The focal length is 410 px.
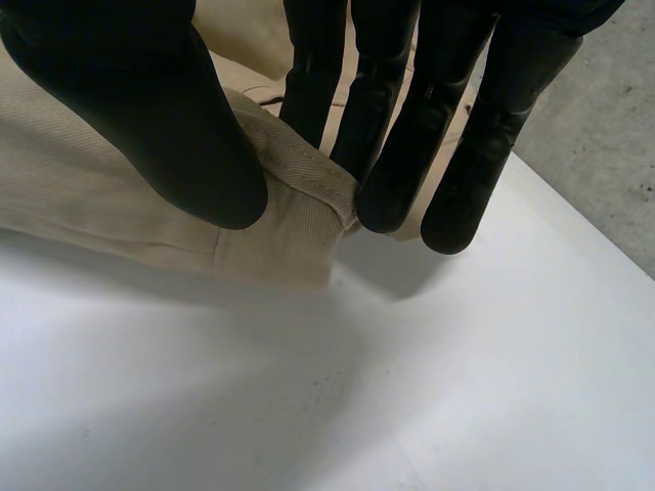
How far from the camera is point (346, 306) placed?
0.204 metres

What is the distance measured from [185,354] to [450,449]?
0.119 meters

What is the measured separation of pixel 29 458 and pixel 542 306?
0.326 meters

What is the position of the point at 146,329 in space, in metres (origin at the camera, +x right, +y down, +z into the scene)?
(-0.064, 0.032, 0.145)

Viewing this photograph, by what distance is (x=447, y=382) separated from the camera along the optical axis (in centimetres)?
20.0

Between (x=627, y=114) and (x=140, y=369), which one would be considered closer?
(x=140, y=369)

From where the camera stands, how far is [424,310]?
23.2 centimetres

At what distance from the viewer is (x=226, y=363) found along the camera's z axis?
151 mm

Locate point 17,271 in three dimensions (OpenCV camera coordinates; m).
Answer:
(-0.107, 0.010, 0.140)

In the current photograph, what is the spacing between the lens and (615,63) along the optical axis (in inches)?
21.10

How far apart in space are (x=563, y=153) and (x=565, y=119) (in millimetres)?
50

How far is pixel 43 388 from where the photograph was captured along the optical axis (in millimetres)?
119

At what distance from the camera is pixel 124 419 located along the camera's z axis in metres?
0.123

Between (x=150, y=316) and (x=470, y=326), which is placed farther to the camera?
(x=470, y=326)

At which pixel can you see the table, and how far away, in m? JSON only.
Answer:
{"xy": [410, 389], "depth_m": 0.185}

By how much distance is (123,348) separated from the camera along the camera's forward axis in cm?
13.7

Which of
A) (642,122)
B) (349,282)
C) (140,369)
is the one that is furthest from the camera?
(642,122)

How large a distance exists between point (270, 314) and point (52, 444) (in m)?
0.088
